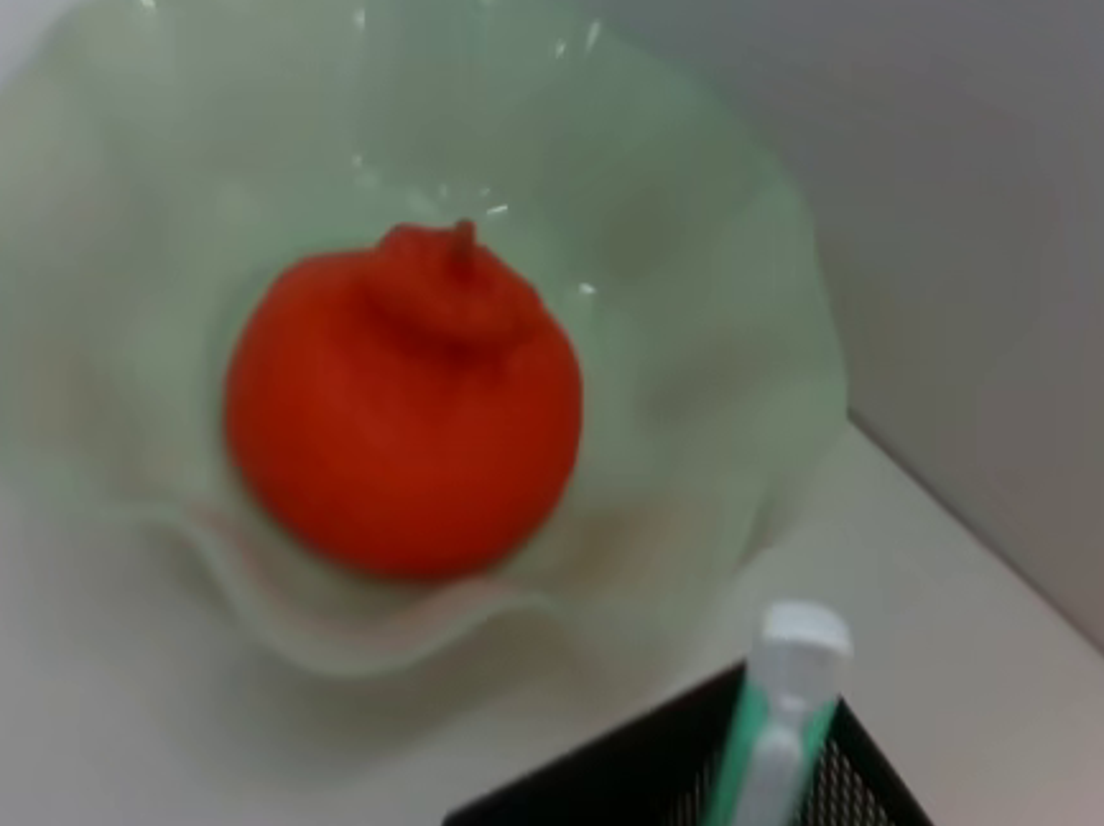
> How wide is the orange, so I know how far to open the claw? No need to be exact.
8 centimeters
> Could you estimate how far the orange is from the camera? No need to be exact.
34 centimeters
> Depth estimate for the plate, please. No need to be exact.
40 centimeters
